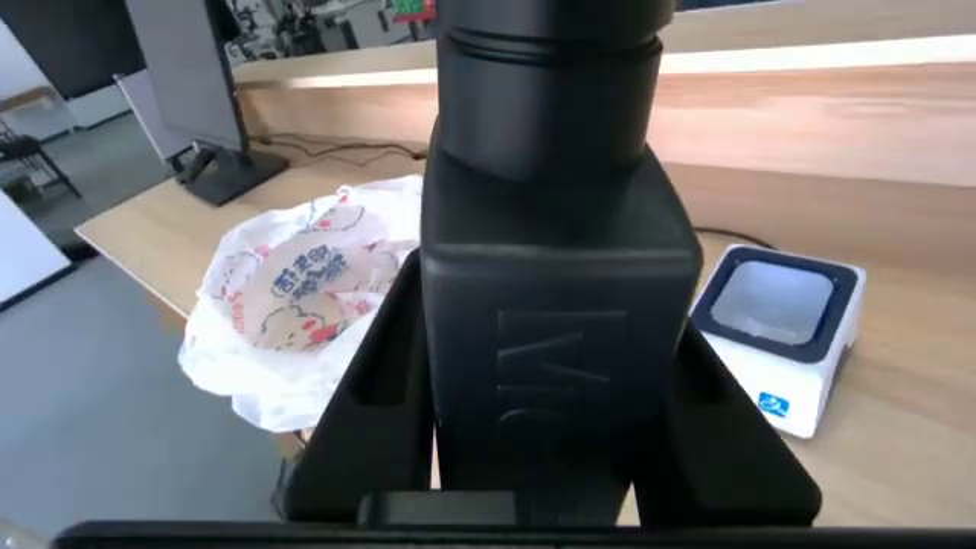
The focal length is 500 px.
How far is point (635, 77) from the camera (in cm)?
6.5
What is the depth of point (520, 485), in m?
0.090
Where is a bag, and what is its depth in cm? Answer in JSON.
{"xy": [307, 261], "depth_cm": 64.8}
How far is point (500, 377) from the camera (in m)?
0.073
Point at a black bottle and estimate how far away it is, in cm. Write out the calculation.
Position in the image: (560, 252)
Opposite edges: (421, 261), (700, 261)
Span in pixels = 700 - 421 = 279 px
Actual span: about 3.5 cm
Depth = focal length * actual span / span in pixels = 500 * 3.5 / 279 = 6.3 cm
